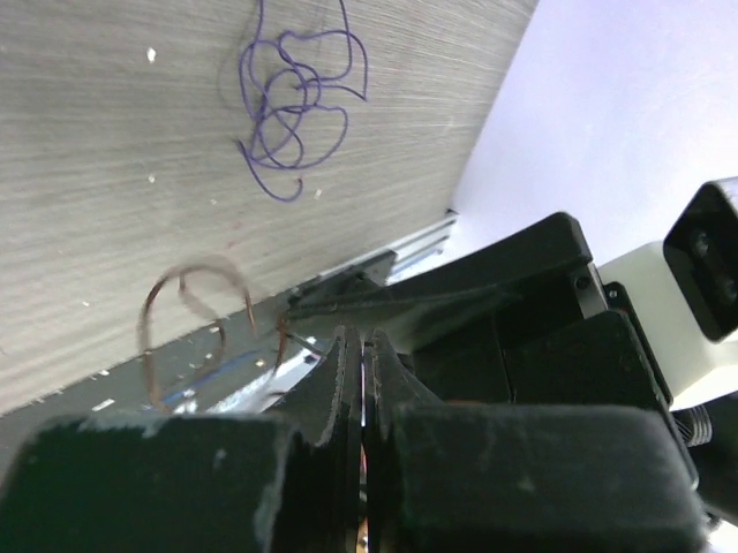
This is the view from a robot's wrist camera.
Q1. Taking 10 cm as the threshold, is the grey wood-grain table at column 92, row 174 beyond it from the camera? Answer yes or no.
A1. yes

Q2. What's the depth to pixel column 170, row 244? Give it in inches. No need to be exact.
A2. 11

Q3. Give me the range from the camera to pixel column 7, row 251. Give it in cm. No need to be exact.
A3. 20

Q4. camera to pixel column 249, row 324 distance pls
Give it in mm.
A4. 396

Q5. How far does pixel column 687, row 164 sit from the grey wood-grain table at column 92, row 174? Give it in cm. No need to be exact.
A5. 64

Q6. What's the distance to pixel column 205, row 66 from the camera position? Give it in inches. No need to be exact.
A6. 9

